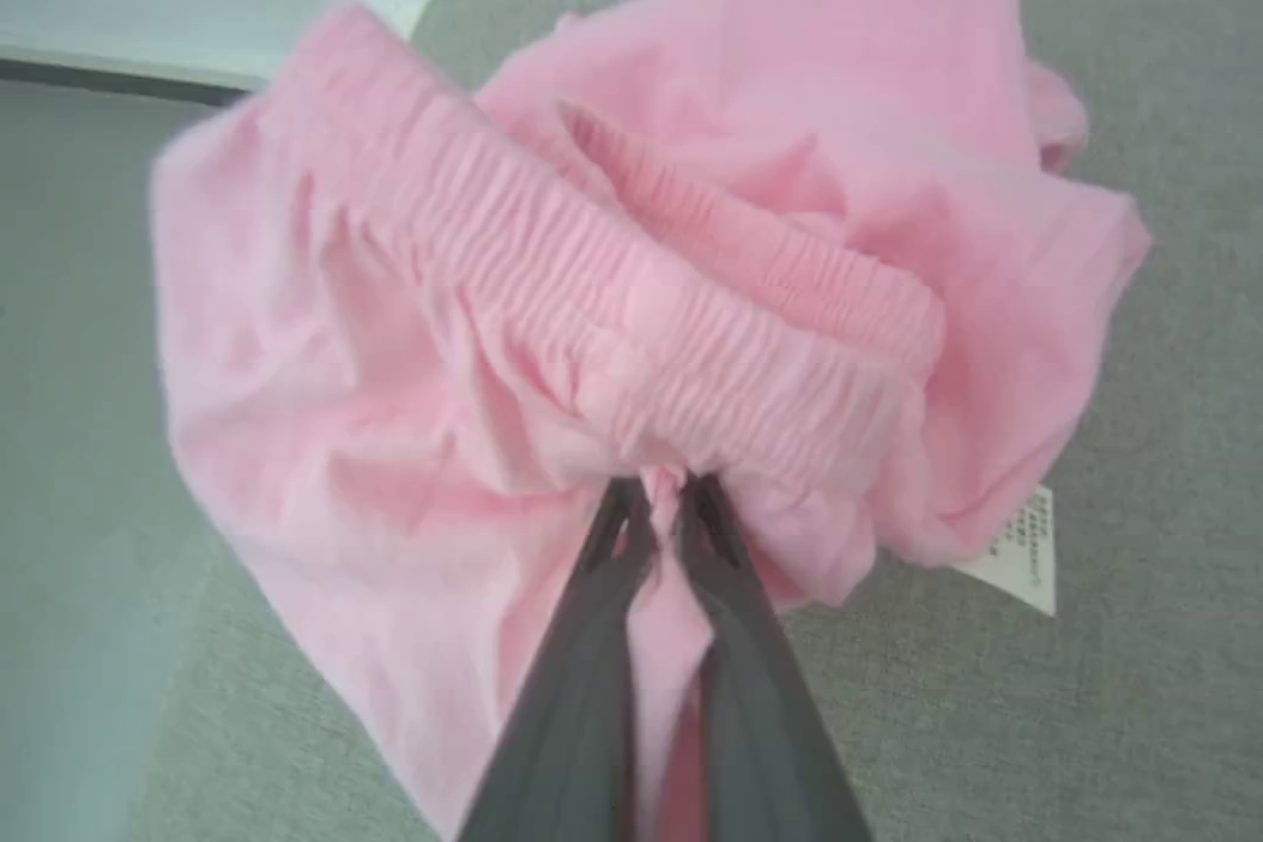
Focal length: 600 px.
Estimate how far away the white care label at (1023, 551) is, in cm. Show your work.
Physical size ≈ 3.3 cm
Edge pixels: (1004, 592), (1053, 493)
Size in pixels = √((1053 - 1004)² + (592 - 493)²) = 110 px
Distance = focal length × physical size / size in pixels = 600 × 3.3 / 110 = 18.0 cm
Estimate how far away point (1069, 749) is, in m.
0.151
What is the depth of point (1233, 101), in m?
0.241
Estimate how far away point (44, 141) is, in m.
0.713
